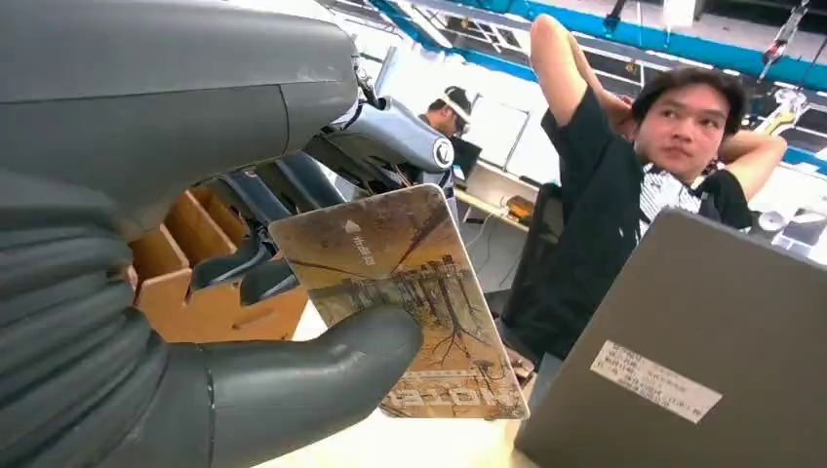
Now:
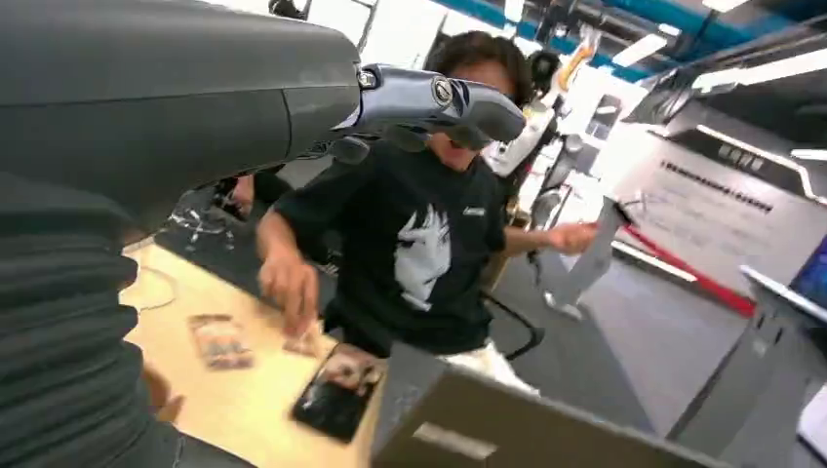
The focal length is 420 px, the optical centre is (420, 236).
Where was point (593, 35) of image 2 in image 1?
[793, 99]
